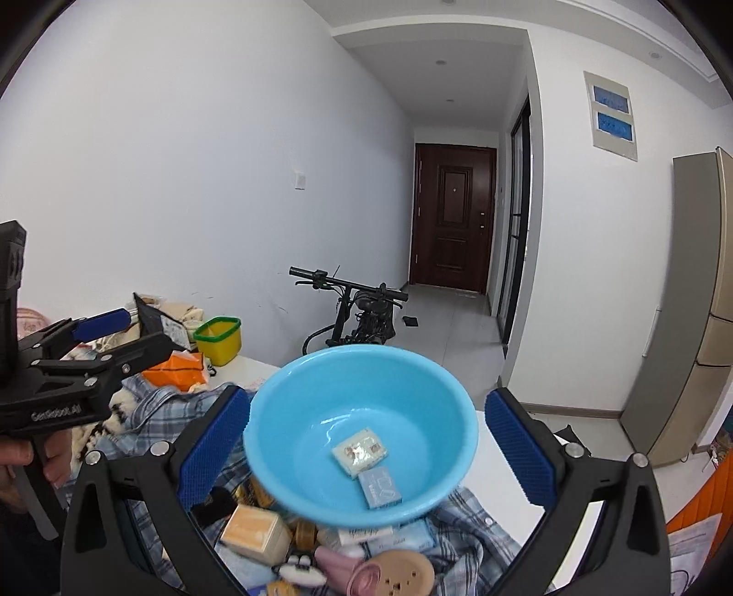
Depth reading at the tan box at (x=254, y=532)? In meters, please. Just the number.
0.22
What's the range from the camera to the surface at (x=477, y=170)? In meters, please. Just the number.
3.48
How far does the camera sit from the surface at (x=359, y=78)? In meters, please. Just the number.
1.69
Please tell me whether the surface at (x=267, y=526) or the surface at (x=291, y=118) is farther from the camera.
surface at (x=291, y=118)
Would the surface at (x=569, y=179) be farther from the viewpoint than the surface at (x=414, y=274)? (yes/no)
No.
